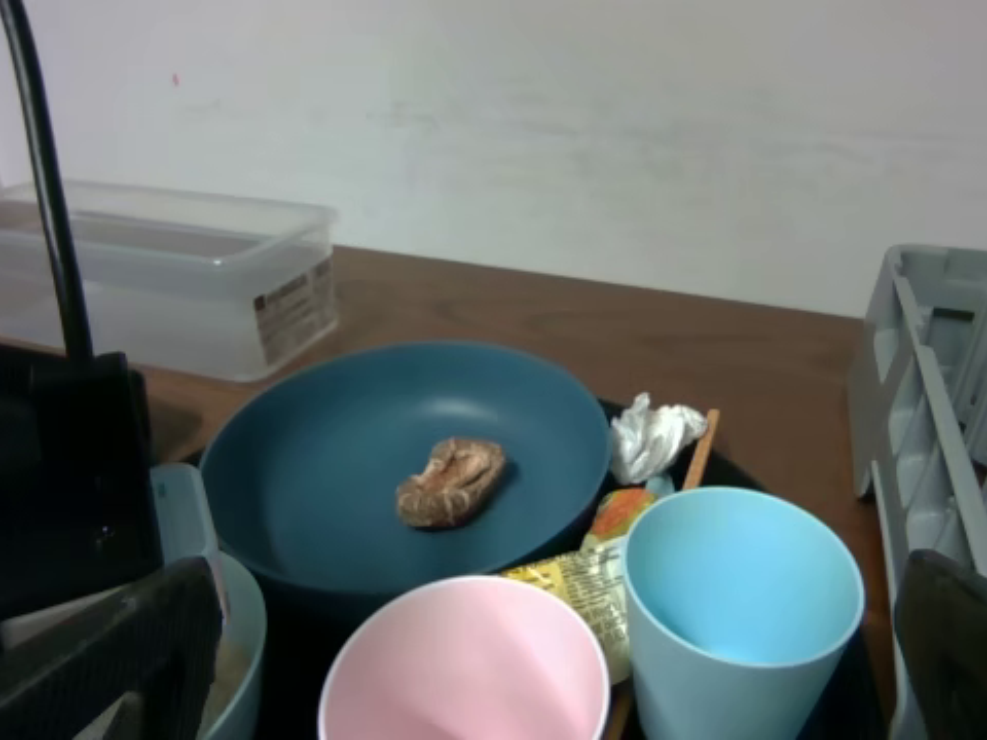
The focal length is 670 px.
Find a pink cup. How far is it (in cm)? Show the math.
Pixel: (469, 664)
Edge pixels: (336, 657), (603, 657)
Apparent size = 603 - 336 = 267 px
Physical size ≈ 7.9 cm
Depth = focal length · physical size / apparent size = 670 · 7.9 / 267 = 19.8 cm
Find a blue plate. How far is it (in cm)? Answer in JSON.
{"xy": [309, 459], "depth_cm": 38.0}
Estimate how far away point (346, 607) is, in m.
0.253
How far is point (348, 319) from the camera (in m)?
0.575
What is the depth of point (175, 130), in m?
0.754
